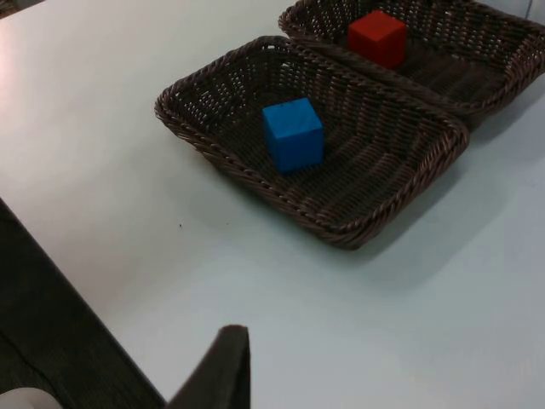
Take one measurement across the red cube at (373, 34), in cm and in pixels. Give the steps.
True span ≈ 7.4 cm
Edges: (351, 23), (405, 50)
Apparent span = √((405 - 351)² + (50 - 23)²) = 60 px
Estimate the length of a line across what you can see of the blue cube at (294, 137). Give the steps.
True span ≈ 6.9 cm
Edges: (286, 102), (302, 168)
Apparent span = √((302 - 286)² + (168 - 102)²) = 68 px
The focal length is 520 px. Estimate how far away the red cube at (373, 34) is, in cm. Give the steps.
Depth = focal length × true span / apparent span = 520 × 7.4 / 60 = 64.1 cm
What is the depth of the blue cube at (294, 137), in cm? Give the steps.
Depth = focal length × true span / apparent span = 520 × 6.9 / 68 = 52.8 cm
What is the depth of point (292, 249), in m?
0.491
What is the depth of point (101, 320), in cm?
45.5
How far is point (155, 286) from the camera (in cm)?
47.4
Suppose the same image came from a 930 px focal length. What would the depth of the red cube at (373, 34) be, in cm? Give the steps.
Depth = focal length × true span / apparent span = 930 × 7.4 / 60 = 114.7 cm
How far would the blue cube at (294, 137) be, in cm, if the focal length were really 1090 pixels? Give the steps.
Depth = focal length × true span / apparent span = 1090 × 6.9 / 68 = 110.6 cm
